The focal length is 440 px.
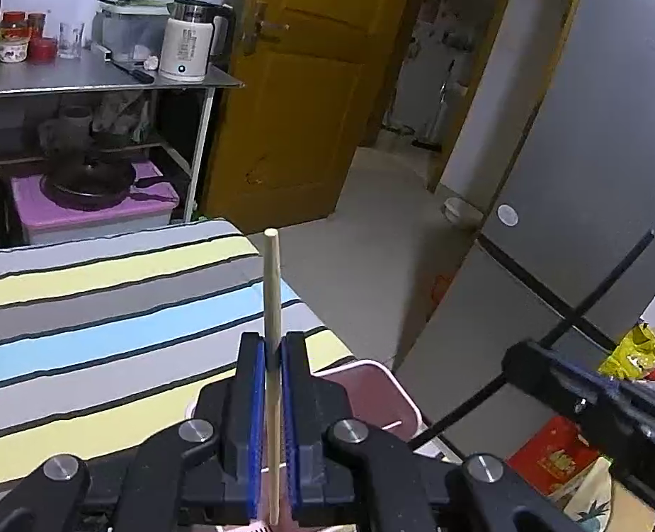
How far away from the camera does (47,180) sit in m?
1.144

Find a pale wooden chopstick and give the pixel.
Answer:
[270,290]

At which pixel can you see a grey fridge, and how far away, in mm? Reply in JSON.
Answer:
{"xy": [614, 161], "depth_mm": 819}

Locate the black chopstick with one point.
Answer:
[598, 290]

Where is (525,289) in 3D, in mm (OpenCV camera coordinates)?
(518, 67, 1051)

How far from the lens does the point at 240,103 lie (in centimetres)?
143.0

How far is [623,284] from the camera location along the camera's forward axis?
860 millimetres

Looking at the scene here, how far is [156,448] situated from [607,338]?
111.9 cm

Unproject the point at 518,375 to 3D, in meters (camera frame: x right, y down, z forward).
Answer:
(0.078, 0.045, 0.161)

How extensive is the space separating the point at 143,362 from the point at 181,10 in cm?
104.5

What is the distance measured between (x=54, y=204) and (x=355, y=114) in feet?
4.499

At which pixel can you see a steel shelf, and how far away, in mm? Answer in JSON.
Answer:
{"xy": [32, 84], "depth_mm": 846}

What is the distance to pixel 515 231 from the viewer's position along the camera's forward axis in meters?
1.044

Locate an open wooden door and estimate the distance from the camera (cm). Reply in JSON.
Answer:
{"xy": [338, 6], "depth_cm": 144.9}

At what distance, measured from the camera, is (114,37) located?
1.131m

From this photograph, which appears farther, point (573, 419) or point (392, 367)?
point (392, 367)

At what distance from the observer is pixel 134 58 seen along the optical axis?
3.792 ft

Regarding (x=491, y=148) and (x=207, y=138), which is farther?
(x=491, y=148)

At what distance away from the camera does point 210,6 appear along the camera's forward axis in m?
1.049

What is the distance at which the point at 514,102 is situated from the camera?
2540 mm

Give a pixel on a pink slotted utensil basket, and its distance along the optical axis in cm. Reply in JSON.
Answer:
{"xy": [379, 387], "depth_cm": 31.2}

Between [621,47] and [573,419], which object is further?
[621,47]

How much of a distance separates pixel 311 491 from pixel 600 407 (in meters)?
0.118
